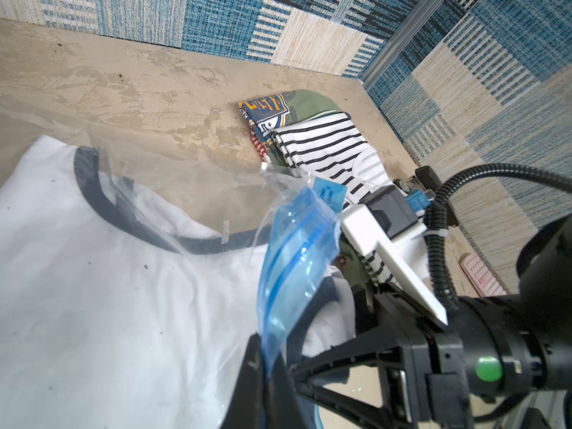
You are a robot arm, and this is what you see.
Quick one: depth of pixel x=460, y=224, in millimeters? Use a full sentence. From the lens, pixel x=460, y=224 is about 645 mm away.
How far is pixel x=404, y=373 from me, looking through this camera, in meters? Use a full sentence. Along the camera's viewing axis, pixel x=404, y=373 is 0.146 m out.
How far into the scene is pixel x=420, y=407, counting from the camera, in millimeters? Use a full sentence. Pixel x=420, y=407 appears at a camera distance of 146 mm.
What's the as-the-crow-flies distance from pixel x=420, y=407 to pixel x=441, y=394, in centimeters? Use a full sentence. Going straight from pixel x=420, y=407 to pixel x=441, y=394 covers 1.3 cm.
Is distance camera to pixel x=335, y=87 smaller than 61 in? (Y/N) Y.
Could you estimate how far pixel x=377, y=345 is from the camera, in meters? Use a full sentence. The camera is separated from pixel x=377, y=345 by 0.153 m.
